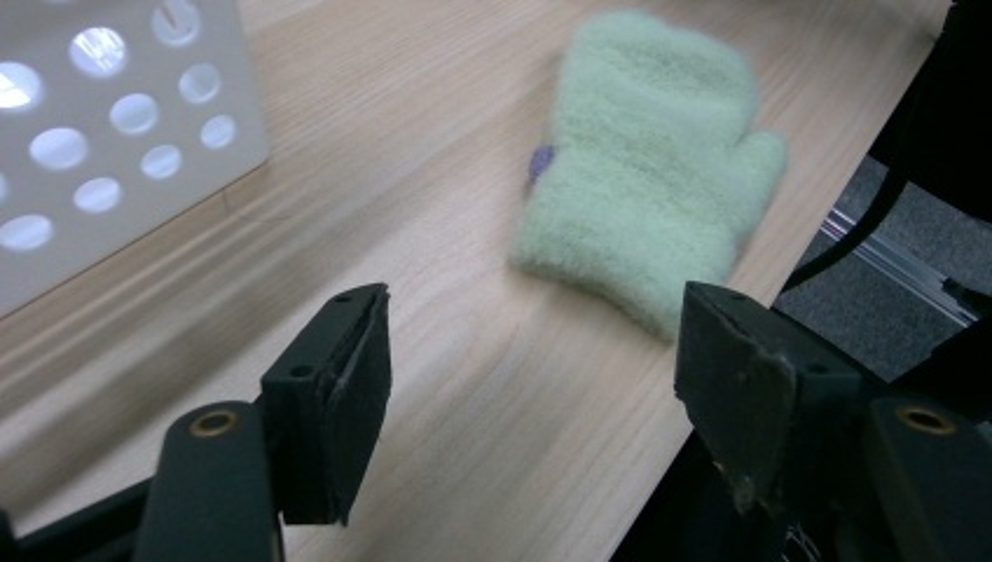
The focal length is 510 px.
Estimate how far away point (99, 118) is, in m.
0.099
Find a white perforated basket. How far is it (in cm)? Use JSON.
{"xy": [132, 122], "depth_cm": 10.5}
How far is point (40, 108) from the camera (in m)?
0.090
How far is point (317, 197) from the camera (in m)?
0.147
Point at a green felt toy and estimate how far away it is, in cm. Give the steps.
Pixel: (656, 183)
Edge pixels: (554, 122), (757, 222)
Apparent size = √((757 − 554)² + (222 − 122)²) = 226 px
Real size ≈ 7.0 cm
Depth = focal length × real size ÷ apparent size = 510 × 7.0 ÷ 226 = 15.8 cm
